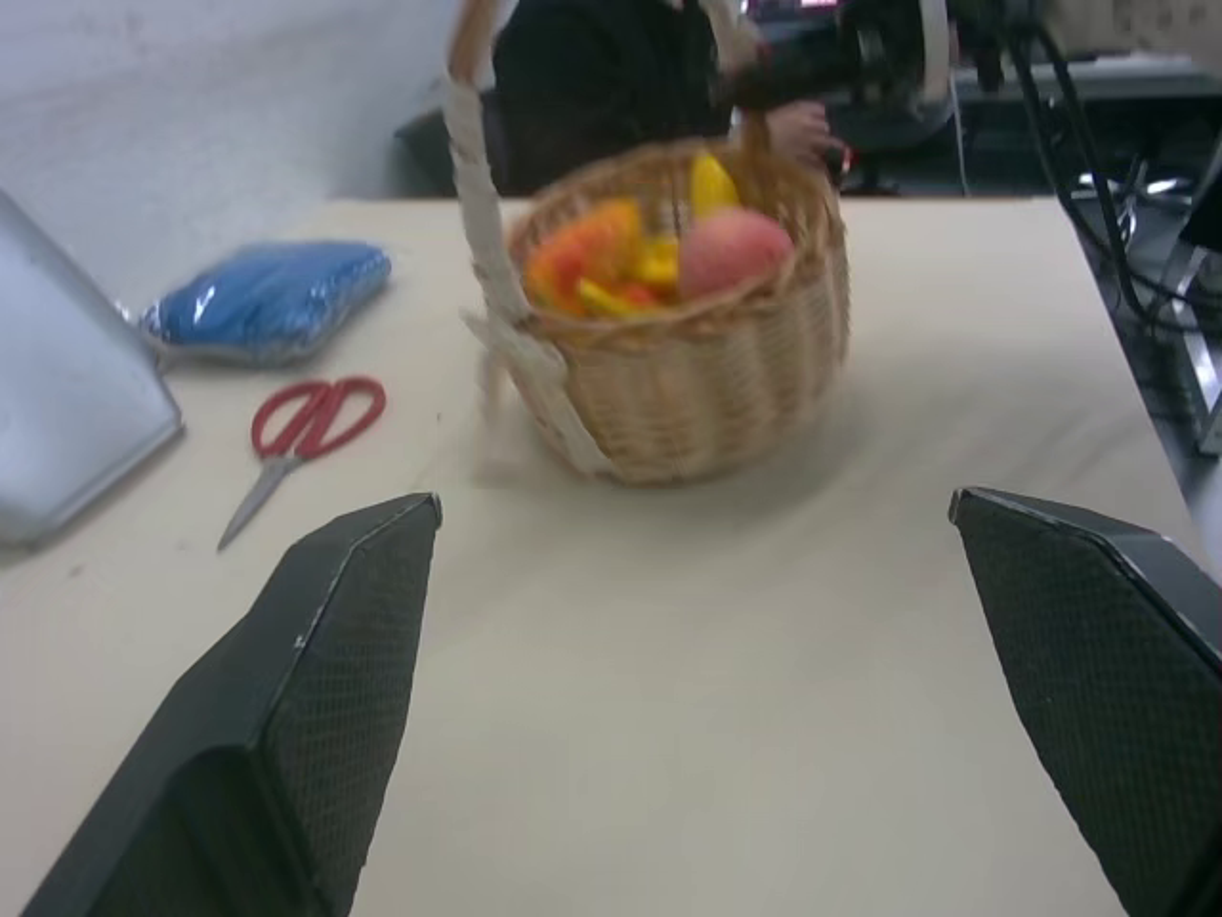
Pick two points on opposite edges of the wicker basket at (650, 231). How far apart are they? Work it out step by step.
Real span ≈ 17.3 cm
Endpoints: (474, 254), (838, 207)
Apparent span = √((838 − 474)² + (254 − 207)²) = 367 px
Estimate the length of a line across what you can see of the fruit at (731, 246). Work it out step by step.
Real span ≈ 5.2 cm
Endpoints: (680, 267), (779, 227)
Apparent span = √((779 − 680)² + (267 − 227)²) = 107 px
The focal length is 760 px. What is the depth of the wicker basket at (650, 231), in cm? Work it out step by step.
Depth = focal length × real span ÷ apparent span = 760 × 17.3 ÷ 367 = 35.8 cm
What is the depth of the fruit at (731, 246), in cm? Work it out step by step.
Depth = focal length × real span ÷ apparent span = 760 × 5.2 ÷ 107 = 36.9 cm
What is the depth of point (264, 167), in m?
0.780
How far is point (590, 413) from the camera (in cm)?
36.0
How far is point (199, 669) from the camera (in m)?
0.063
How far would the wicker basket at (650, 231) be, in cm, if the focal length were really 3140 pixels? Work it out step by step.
Depth = focal length × real span ÷ apparent span = 3140 × 17.3 ÷ 367 = 148.0 cm
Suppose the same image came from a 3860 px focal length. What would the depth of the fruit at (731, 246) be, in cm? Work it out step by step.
Depth = focal length × real span ÷ apparent span = 3860 × 5.2 ÷ 107 = 187.6 cm
